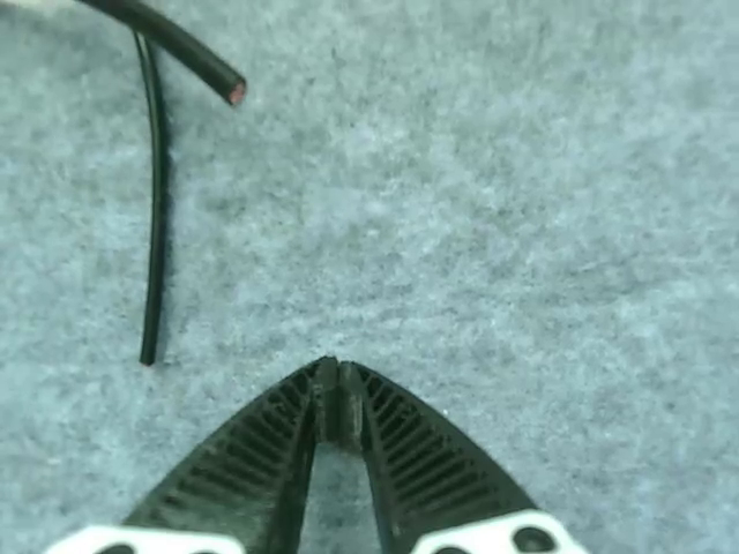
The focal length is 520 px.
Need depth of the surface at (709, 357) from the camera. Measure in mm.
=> Approximately 118 millimeters.
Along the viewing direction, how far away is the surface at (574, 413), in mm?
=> Its depth is about 120 millimeters.
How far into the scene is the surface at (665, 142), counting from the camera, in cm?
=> Maybe 11.8 centimeters.
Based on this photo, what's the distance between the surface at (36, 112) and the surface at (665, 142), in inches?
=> Around 5.8 inches.
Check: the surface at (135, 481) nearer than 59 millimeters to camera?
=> nope
